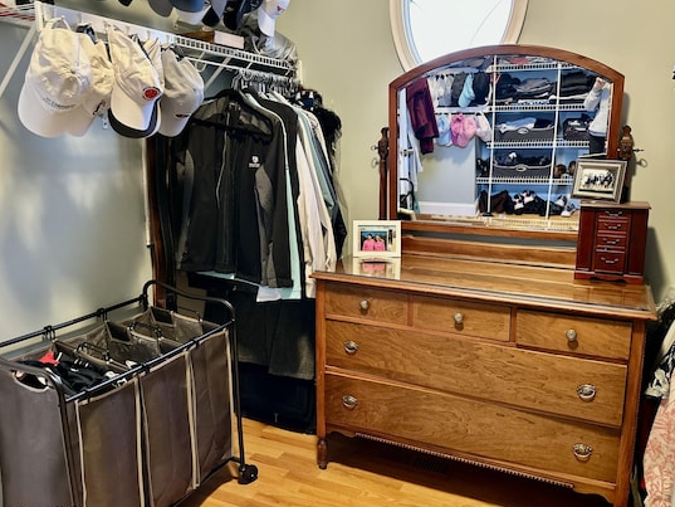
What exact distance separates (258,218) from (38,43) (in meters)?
0.98

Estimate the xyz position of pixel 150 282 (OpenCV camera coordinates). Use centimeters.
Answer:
(-77, 12, 228)

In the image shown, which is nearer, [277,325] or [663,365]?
[663,365]

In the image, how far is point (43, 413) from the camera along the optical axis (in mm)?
1572

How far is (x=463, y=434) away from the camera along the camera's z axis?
200 centimetres

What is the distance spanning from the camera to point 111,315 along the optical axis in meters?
2.31

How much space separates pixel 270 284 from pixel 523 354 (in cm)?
99

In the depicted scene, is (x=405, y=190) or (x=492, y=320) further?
(x=405, y=190)

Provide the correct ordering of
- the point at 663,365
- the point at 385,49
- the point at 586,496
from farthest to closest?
the point at 385,49 > the point at 586,496 > the point at 663,365

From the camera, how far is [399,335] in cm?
205

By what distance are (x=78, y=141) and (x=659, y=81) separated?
2215 millimetres

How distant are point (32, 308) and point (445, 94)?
1.83 m

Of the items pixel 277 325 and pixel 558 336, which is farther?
pixel 277 325

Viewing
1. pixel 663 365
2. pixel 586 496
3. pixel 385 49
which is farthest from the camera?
pixel 385 49

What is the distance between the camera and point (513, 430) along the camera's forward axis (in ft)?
6.30

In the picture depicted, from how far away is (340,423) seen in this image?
2241 mm

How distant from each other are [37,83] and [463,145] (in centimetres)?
160

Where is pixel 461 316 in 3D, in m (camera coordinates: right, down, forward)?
(0.44, 0.22, 1.92)

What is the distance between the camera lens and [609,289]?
6.20ft

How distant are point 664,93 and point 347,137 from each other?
1341mm

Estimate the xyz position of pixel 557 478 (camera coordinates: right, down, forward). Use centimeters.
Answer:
(76, 78, 188)

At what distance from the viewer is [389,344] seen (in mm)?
2080

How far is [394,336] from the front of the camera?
2.07 metres
